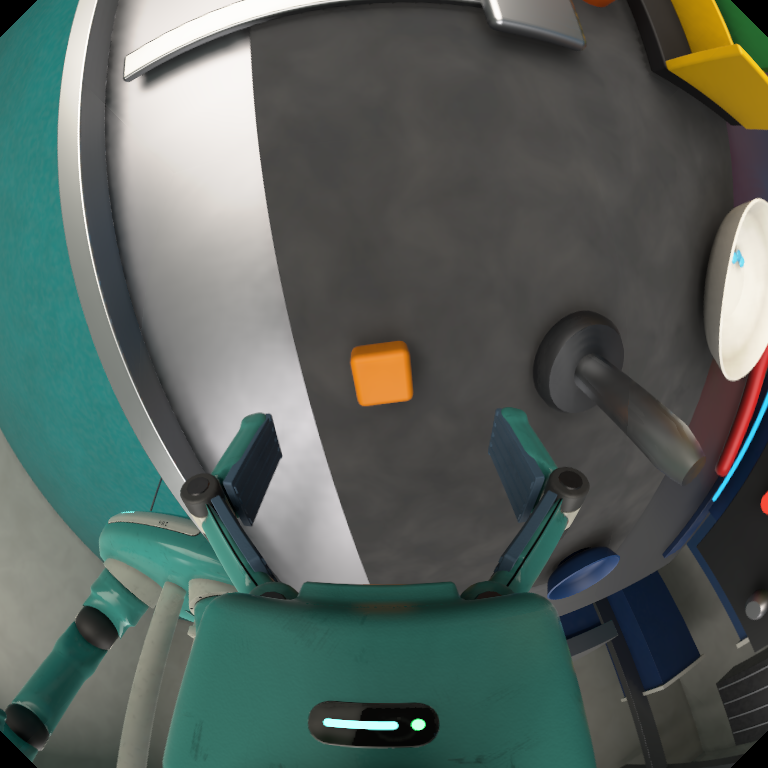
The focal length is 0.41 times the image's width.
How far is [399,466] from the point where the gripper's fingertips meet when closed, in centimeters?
8.3

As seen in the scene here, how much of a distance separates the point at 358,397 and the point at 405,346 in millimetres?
36

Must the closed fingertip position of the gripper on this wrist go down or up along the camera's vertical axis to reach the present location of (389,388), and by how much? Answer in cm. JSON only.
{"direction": "up", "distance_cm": 2.0}

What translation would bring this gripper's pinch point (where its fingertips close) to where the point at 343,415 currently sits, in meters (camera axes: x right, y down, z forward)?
(-0.024, -0.003, 0.052)

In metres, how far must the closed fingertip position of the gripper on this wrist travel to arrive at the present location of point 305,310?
0.075

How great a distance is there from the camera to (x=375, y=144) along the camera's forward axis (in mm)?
116

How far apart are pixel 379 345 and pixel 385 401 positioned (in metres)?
0.029

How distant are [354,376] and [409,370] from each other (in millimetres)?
28

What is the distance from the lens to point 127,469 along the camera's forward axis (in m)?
1.447

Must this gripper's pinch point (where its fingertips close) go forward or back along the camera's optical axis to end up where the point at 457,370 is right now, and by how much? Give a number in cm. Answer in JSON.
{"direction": "forward", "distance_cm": 4.1}

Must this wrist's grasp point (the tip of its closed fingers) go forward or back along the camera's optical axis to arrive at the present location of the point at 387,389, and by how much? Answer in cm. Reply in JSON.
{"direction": "forward", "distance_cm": 2.4}

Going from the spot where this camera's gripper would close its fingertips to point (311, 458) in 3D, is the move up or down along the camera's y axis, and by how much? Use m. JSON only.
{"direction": "down", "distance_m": 0.030}

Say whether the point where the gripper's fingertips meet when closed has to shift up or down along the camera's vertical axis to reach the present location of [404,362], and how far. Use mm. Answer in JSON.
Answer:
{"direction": "up", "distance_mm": 32}

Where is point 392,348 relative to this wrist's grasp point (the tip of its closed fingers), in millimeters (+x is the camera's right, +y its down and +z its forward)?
(4, -39, 19)

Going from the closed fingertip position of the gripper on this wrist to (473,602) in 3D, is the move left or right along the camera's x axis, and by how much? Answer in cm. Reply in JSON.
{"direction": "right", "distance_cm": 1.7}

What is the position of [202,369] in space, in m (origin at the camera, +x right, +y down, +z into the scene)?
(-0.114, -0.009, 0.173)

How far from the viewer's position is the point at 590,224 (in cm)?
13.5

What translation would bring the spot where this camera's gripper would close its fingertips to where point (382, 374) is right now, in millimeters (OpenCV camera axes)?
(-1, -27, 20)

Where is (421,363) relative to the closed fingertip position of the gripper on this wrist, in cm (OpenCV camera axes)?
(2.1, -3.3, 3.8)

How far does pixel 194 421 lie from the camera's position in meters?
0.192
